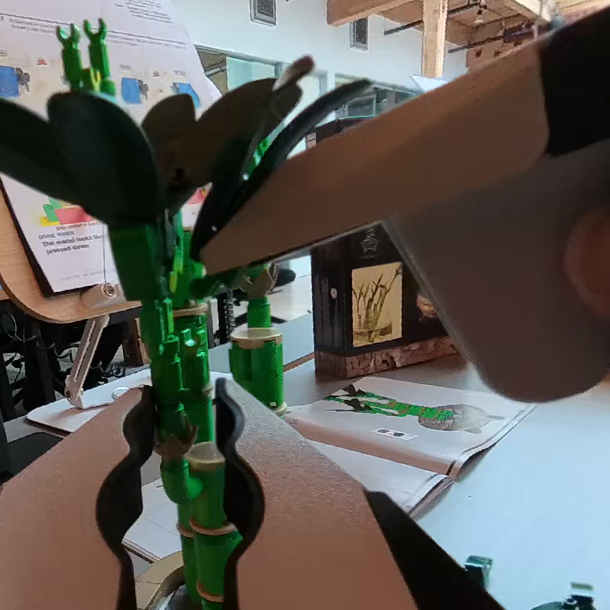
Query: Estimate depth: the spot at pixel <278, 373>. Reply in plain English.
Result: The depth of the spot at pixel <278, 373> is 17.1 centimetres.
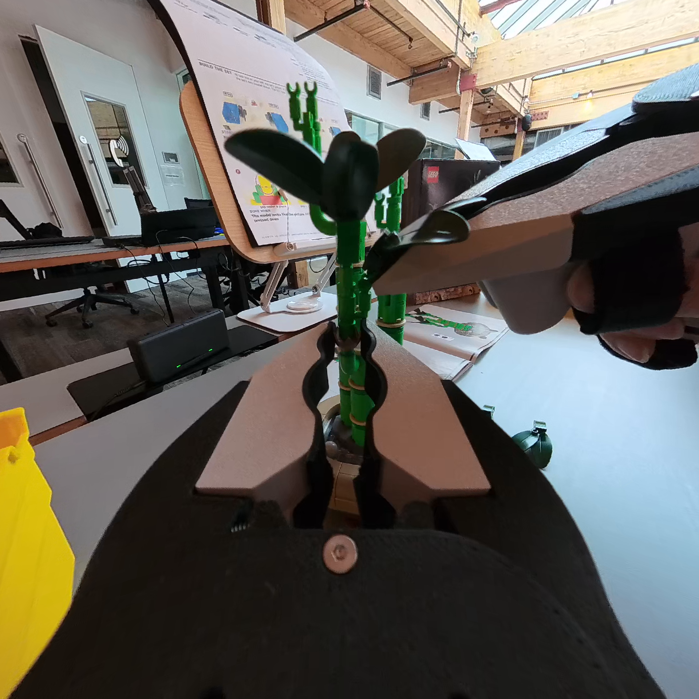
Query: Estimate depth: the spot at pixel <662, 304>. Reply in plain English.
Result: The depth of the spot at pixel <662, 304> is 9.4 centimetres.
